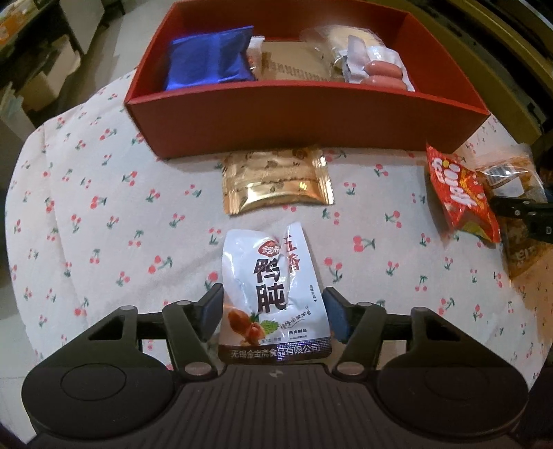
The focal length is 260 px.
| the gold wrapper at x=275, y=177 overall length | 79 millimetres. |
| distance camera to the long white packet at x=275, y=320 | 138 millimetres. |
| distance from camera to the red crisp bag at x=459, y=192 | 170 millimetres. |
